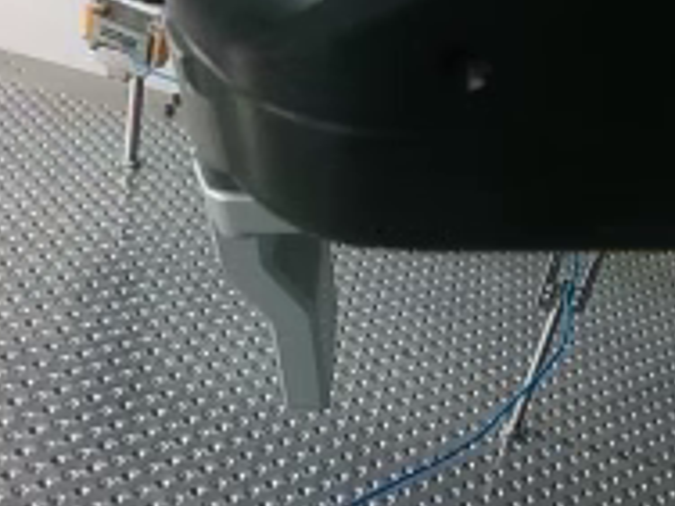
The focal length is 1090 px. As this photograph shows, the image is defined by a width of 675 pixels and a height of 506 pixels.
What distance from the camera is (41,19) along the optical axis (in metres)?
1.57

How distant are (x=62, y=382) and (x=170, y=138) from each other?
0.37 metres

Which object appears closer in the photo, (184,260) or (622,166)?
(622,166)

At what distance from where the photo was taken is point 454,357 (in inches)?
31.54

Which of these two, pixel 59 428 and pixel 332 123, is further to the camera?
pixel 59 428

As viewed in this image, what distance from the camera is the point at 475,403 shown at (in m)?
0.76

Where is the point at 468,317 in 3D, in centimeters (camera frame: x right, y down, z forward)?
(10.3, 5.0, 85.0)

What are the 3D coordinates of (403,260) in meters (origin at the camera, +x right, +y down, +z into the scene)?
(0.055, 0.006, 0.906)

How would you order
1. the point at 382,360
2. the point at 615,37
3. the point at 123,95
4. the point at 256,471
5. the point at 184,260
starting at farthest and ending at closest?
the point at 123,95, the point at 184,260, the point at 382,360, the point at 256,471, the point at 615,37

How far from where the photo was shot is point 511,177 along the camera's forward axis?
0.09 metres

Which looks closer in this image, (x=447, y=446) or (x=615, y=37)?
(x=615, y=37)

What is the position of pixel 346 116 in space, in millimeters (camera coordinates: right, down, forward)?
(1, -11, 89)

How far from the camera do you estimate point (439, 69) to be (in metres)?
0.09

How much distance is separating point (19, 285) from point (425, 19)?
728 mm

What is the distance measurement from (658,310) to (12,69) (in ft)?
2.07

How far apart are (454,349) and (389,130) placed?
2.385 feet

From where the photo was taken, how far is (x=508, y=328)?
84.8 cm

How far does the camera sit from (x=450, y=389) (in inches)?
30.11

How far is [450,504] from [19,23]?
114.3cm

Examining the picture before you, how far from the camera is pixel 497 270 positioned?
3.027 feet

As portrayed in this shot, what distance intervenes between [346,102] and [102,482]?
22.43 inches

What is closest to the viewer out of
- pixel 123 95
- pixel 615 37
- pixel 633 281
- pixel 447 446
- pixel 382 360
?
pixel 615 37

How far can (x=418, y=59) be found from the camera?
3.33 inches
